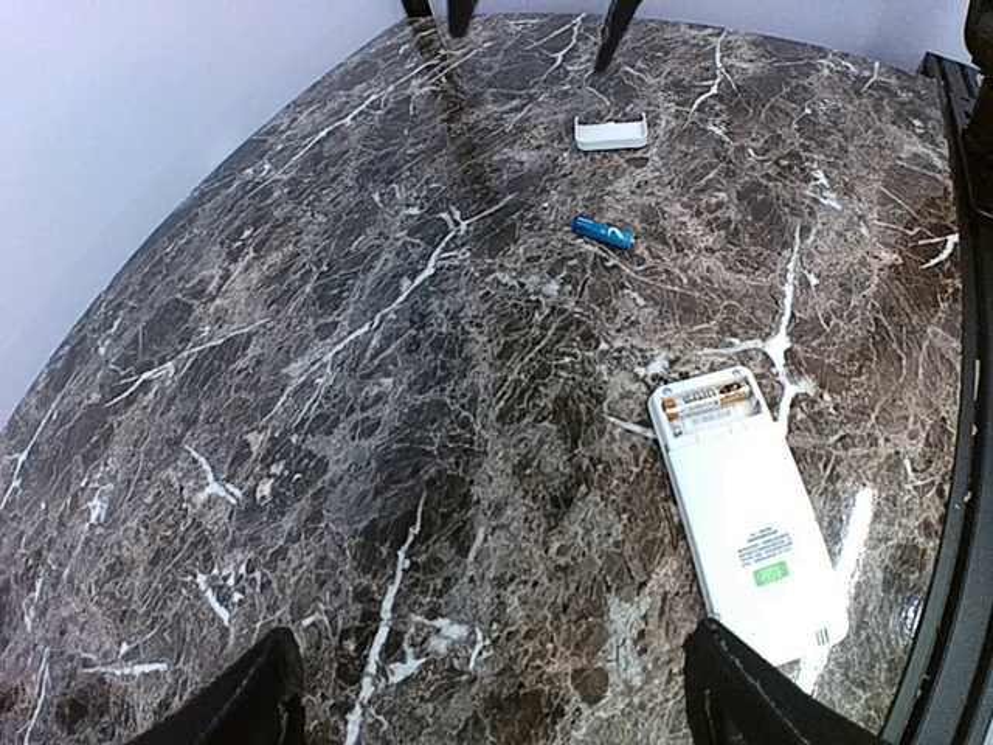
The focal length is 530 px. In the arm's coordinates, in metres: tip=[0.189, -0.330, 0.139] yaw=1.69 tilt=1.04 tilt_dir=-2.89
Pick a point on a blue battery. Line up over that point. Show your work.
Blue battery: pixel (622, 239)
Where the gripper would land: (561, 675)
Offset right in the image ≈ 0.058 m
Offset up in the image ≈ 0.231 m
Image right, in the arm's axes = (cos(yaw), sin(yaw)) = (cos(1.69), sin(1.69)) = (-0.119, 0.993)
Image up, in the arm's axes = (-sin(yaw), cos(yaw)) = (-0.993, -0.119)
Move = offset right * image right + offset up * image up = 0.058 * (-0.119, 0.993) + 0.231 * (-0.993, -0.119) = (-0.236, 0.030) m
Goal = tip + move = (0.189, -0.330) + (-0.236, 0.030) = (-0.047, -0.300) m
Distance to move = sqrt((-0.236)^2 + 0.030^2) = 0.238 m
Lined up before moving (within 0.02 m)? 0.238 >= 0.02, so no
